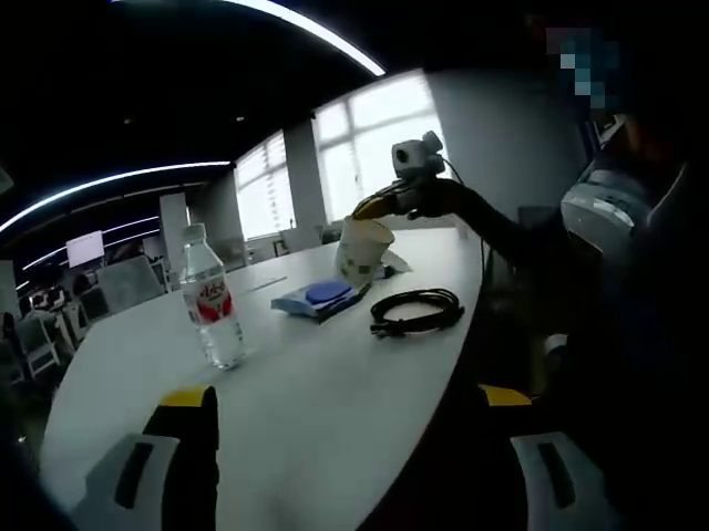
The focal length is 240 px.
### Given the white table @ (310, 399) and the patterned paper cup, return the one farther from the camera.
the patterned paper cup

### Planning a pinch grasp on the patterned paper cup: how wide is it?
about 6.0 cm

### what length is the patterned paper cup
about 9.9 cm

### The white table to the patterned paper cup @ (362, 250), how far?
about 18.6 cm

